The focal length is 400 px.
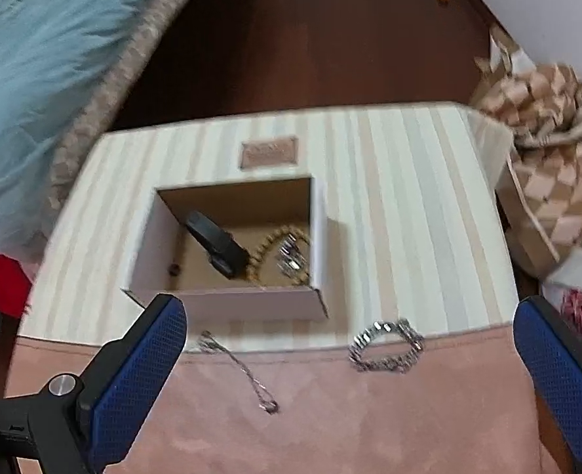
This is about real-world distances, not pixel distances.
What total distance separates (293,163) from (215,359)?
0.249m

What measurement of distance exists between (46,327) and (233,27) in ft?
5.263

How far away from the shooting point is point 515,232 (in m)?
0.706

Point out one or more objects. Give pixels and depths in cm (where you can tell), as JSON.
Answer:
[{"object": "counter", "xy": [320, 460], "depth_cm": 30.5}, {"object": "silver chain", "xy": [241, 368]}, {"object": "open box", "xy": [228, 302], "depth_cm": 34.9}]

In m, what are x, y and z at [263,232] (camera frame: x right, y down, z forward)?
(-0.030, -0.005, 0.441)

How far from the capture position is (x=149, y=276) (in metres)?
0.390

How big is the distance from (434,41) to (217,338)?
1393 millimetres

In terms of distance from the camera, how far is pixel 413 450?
0.960 ft

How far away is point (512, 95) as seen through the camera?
2.299 ft

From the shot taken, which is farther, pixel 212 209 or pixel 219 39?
pixel 219 39

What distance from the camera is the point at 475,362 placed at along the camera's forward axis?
32.0 cm

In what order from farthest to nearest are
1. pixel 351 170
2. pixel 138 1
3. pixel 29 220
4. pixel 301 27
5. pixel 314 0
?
pixel 314 0, pixel 301 27, pixel 138 1, pixel 29 220, pixel 351 170

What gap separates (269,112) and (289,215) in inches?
35.66

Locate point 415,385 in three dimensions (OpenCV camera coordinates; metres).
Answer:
(0.103, 0.131, 0.324)

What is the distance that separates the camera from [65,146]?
62.9 cm

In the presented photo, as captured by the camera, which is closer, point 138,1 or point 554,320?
point 554,320

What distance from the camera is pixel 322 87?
127.4cm

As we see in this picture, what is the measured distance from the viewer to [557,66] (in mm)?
676
